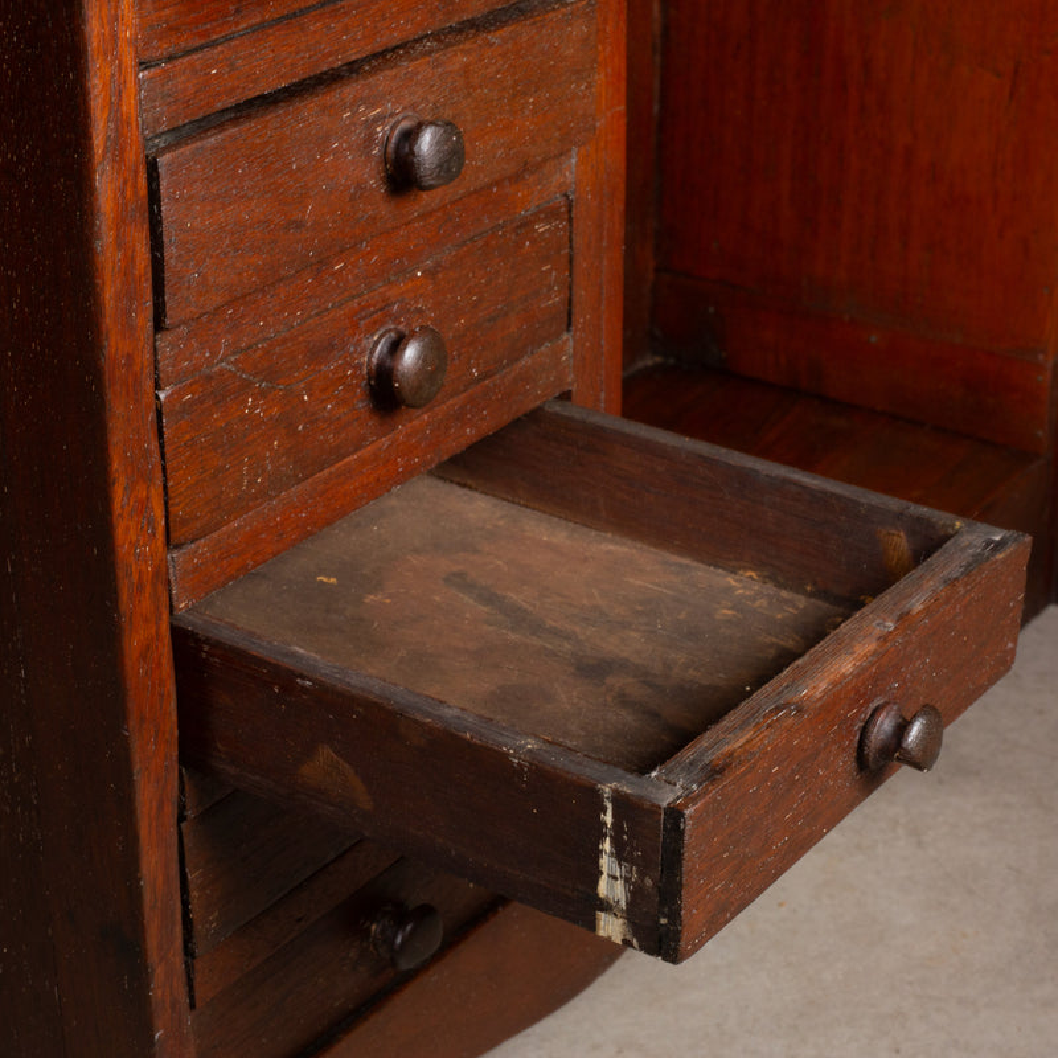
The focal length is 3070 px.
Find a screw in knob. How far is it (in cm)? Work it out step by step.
Position in the image: (901, 738)
Edges: (860, 745), (943, 730)
Size in pixels = sqrt((943 - 860)**2 + (745 - 730)**2) = 84 px
Physical size ~ 3.4 cm
Depth = focal length * physical size / size in pixels = 3070 * 3.4 / 84 = 124.3 cm
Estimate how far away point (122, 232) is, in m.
1.154
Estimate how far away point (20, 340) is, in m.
1.189
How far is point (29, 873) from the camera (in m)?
1.325
